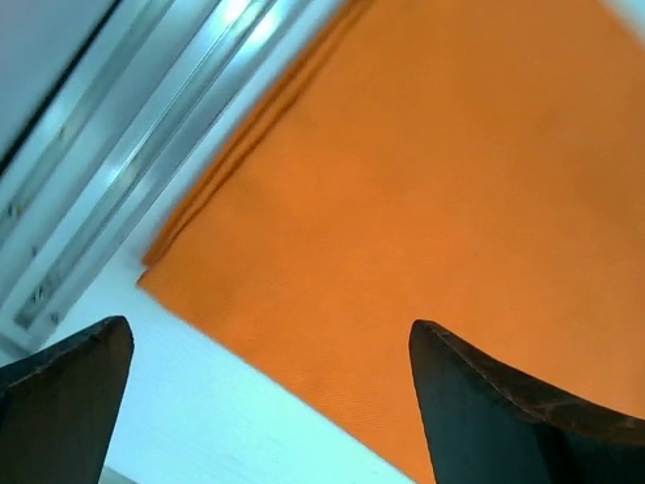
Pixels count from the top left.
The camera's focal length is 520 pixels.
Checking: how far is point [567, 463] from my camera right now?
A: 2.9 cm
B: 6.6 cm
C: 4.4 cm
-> B: 6.6 cm
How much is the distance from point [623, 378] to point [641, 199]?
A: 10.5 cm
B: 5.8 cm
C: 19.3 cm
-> A: 10.5 cm
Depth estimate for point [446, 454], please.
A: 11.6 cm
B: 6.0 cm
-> A: 11.6 cm
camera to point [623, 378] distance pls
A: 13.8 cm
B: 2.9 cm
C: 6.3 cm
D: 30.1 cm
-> D: 30.1 cm
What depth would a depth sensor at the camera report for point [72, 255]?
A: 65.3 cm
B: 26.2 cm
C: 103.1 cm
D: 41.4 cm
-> B: 26.2 cm
